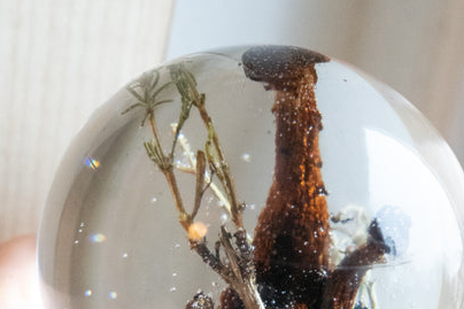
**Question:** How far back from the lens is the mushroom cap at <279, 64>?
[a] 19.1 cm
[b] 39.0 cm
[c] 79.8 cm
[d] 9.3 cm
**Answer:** a

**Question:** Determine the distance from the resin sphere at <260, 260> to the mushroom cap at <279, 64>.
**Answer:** 3.4 cm.

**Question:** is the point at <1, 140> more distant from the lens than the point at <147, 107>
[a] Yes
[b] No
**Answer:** a

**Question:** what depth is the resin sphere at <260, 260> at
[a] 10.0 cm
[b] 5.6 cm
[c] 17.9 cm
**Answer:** c

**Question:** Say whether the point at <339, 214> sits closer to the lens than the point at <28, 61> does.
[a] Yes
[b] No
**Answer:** a

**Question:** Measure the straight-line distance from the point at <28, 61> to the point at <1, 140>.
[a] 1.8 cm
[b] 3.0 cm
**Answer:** a

